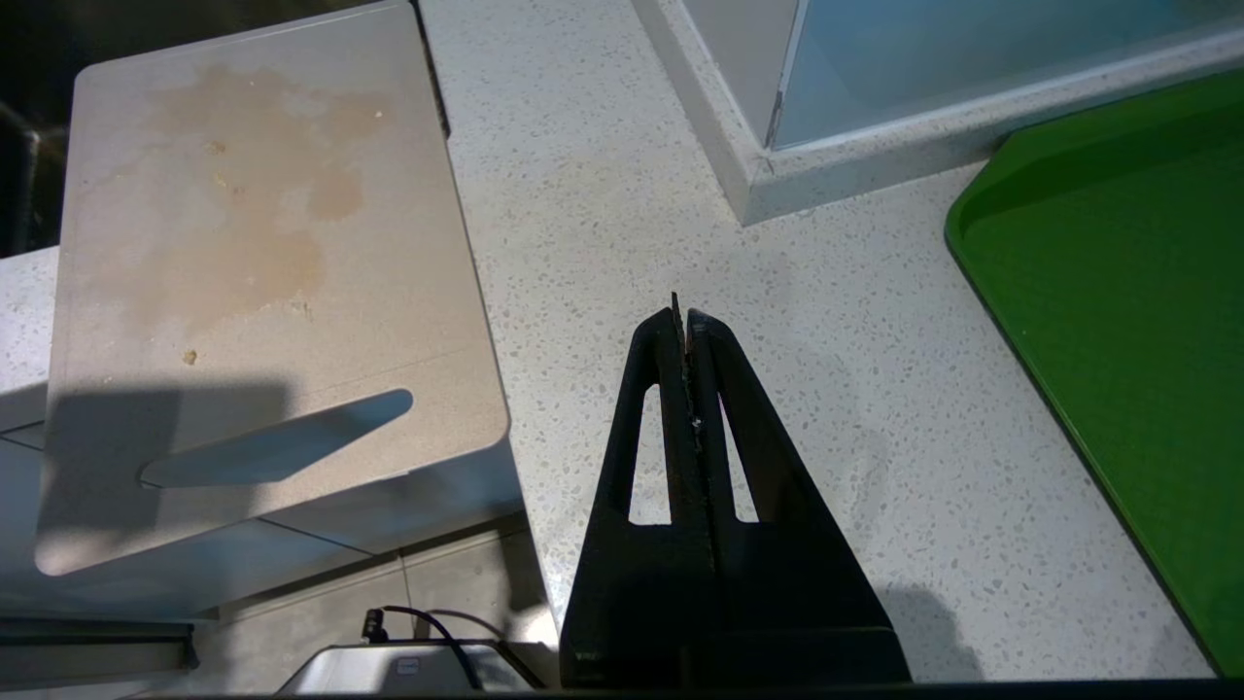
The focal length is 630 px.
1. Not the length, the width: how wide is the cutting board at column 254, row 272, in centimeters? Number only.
25.0
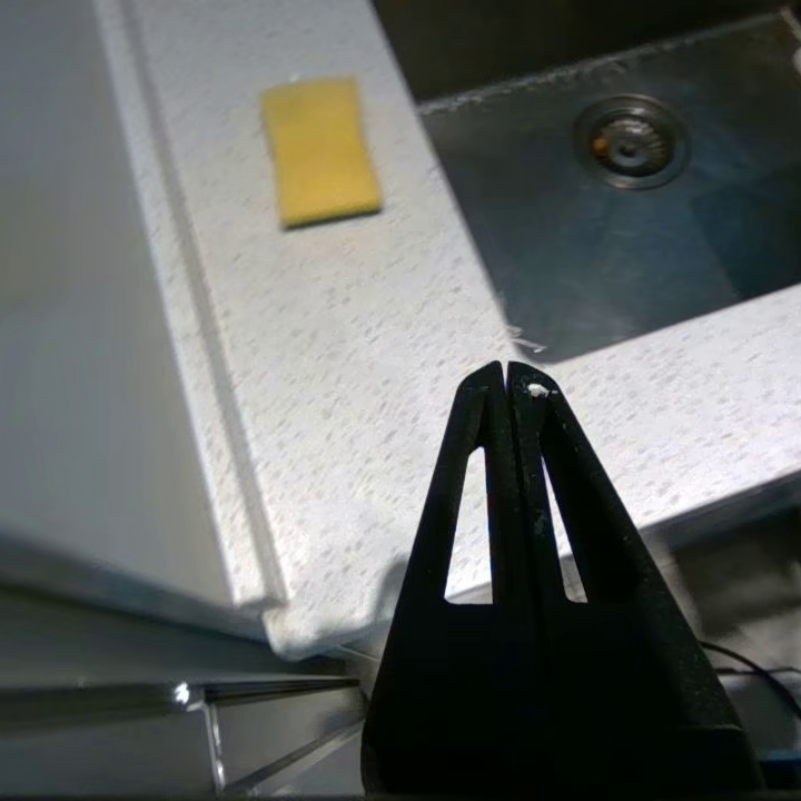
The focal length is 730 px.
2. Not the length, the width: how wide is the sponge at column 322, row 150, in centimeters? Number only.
5.5
